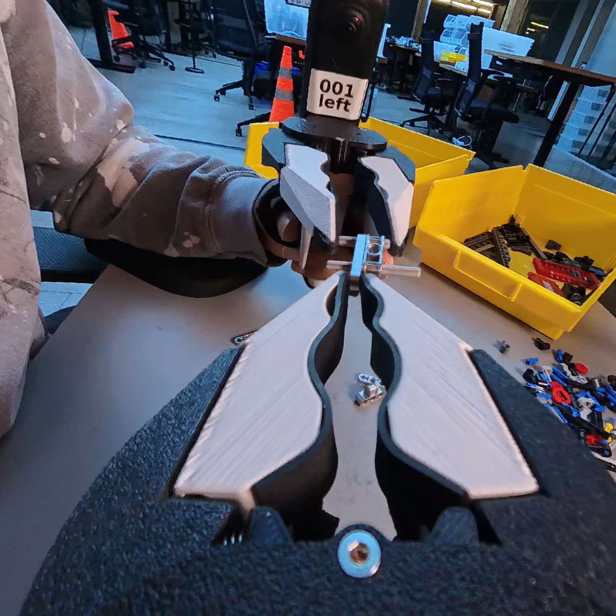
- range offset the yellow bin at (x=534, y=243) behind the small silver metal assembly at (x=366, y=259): 0.39m.
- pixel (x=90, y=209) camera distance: 0.37m.
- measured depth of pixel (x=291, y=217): 0.29m.
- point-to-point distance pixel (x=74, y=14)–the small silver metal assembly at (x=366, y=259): 6.09m.
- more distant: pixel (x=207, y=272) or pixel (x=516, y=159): Pixel (x=516, y=159).
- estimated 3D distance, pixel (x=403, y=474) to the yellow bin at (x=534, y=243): 0.59m.
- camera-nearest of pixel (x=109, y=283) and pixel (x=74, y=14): Pixel (x=109, y=283).
